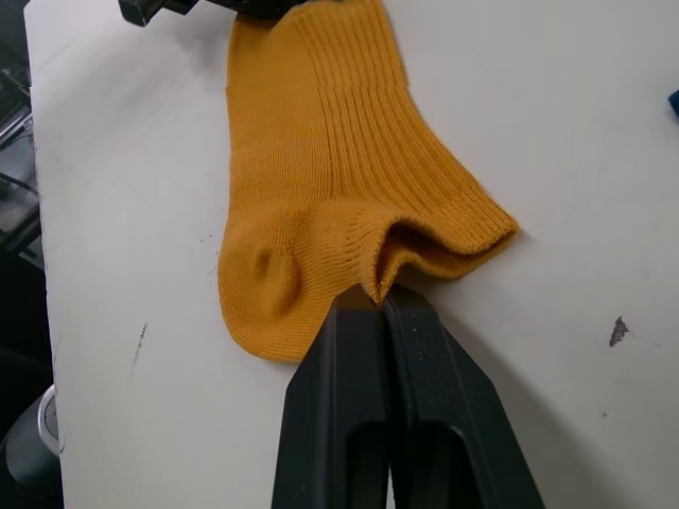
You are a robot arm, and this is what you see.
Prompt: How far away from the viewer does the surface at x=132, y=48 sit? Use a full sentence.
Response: Measured from the camera, the surface at x=132, y=48 is 29.1cm away.

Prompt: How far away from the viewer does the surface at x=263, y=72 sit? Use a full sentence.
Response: Measured from the camera, the surface at x=263, y=72 is 19.2cm away.

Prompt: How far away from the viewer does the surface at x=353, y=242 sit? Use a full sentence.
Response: Measured from the camera, the surface at x=353, y=242 is 10.4cm away.

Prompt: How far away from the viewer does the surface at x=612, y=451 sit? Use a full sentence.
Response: Measured from the camera, the surface at x=612, y=451 is 8.1cm away.

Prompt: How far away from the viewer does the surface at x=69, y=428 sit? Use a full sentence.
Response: Measured from the camera, the surface at x=69, y=428 is 15.1cm away.

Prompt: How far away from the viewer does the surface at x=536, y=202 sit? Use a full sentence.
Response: Measured from the camera, the surface at x=536, y=202 is 10.8cm away.

